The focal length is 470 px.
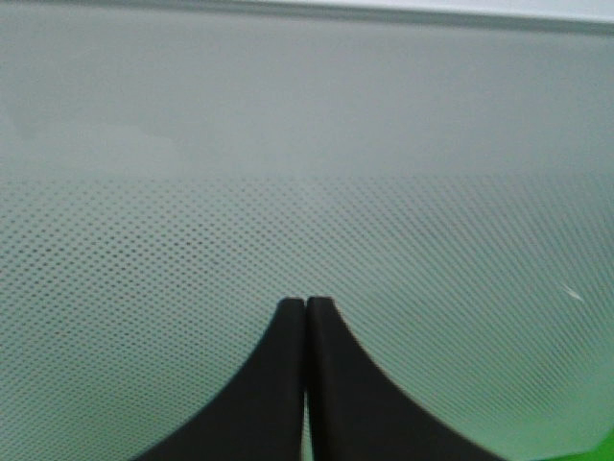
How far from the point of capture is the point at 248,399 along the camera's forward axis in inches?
2.94

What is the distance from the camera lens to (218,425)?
6.7 cm

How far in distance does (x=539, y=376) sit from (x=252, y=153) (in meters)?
0.322

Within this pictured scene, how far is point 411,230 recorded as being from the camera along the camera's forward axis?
1.163 ft

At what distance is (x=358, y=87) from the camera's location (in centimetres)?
31.5

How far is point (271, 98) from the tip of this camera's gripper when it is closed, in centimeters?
21.4

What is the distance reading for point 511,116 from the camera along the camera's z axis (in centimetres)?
34.1

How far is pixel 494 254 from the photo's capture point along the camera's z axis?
375mm

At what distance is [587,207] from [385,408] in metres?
0.373

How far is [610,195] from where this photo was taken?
0.378 meters

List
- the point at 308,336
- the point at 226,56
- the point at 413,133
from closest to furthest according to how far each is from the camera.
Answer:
the point at 308,336 < the point at 226,56 < the point at 413,133

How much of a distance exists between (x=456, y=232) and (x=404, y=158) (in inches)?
2.94

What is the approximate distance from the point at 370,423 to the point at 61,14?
0.956ft

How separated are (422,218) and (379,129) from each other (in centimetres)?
7.7

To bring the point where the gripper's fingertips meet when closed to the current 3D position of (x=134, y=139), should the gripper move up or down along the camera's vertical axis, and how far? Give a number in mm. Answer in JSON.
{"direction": "up", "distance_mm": 76}

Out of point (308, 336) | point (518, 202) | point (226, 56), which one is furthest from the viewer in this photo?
point (518, 202)

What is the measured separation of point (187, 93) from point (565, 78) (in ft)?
0.861

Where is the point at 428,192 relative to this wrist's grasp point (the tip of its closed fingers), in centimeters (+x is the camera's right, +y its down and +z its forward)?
(9.0, -4.4, 22.7)

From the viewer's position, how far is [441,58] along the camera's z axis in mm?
319

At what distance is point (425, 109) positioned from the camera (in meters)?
0.328

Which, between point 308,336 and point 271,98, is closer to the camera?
point 308,336

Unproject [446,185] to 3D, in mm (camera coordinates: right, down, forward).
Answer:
(104, -17, 349)

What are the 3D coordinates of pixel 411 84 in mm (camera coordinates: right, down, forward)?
(71, -85, 321)

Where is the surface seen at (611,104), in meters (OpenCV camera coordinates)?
(0.226, -0.078, 0.352)

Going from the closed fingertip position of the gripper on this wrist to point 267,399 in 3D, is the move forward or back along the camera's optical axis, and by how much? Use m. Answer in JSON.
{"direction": "back", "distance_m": 0.046}

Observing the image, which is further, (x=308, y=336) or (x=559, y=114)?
(x=559, y=114)

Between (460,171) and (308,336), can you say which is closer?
(308,336)
